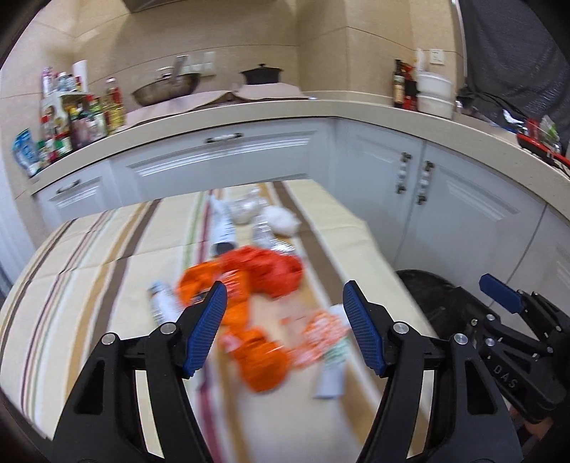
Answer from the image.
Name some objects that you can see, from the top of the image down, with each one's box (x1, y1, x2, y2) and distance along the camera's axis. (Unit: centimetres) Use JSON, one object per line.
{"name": "glass sauce bottle", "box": [393, 59, 405, 108], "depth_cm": 69.2}
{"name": "black cooking pot", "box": [241, 63, 282, 85], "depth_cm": 77.2}
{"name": "white plastic container", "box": [417, 72, 452, 101], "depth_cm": 60.1}
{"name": "white plastic container", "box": [417, 94, 454, 119], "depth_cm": 65.1}
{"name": "white tube", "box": [209, 195, 237, 256], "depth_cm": 27.4}
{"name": "white plastic bag", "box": [263, 206, 301, 237], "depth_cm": 29.9}
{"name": "orange plastic bag", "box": [177, 261, 221, 307], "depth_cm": 19.8}
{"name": "orange plastic bag", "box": [218, 270, 250, 330], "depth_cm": 18.1}
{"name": "black trash can", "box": [396, 270, 469, 339], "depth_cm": 43.5}
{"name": "clear plastic bottle", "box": [149, 281, 183, 325], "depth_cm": 18.5}
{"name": "orange plastic bag", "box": [223, 328, 290, 392], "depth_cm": 13.0}

